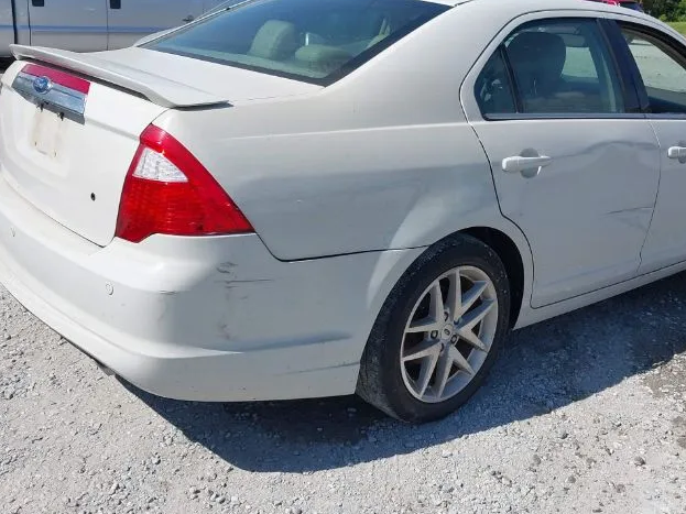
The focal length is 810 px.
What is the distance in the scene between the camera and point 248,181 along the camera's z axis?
2.50 meters

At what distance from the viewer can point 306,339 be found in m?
2.72

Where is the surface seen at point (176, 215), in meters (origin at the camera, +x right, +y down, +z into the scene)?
(-0.50, -0.13, 2.48)

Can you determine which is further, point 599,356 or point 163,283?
point 599,356

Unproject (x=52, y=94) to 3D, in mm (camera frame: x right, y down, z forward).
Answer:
(-1062, -596, 2980)

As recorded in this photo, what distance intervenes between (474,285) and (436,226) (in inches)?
17.7

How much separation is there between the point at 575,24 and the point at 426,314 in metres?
1.58

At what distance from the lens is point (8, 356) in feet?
11.6

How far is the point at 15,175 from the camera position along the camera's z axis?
3.25m

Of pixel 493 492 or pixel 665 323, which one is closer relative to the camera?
pixel 493 492

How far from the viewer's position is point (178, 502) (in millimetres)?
2729

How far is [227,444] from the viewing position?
3057 mm

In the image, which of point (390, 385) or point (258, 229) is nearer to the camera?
point (258, 229)

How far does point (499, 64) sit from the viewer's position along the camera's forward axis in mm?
3276

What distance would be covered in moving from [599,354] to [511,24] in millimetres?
1655

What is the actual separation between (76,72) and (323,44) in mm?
950

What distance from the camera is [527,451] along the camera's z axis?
122 inches

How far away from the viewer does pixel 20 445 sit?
297cm

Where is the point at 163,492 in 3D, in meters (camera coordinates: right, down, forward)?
(-0.60, 0.79, 2.78)

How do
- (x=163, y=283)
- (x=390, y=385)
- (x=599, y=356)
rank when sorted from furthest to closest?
1. (x=599, y=356)
2. (x=390, y=385)
3. (x=163, y=283)

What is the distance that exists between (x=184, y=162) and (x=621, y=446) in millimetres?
2015

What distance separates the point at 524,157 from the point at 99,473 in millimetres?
1946

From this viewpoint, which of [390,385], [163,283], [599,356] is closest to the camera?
[163,283]
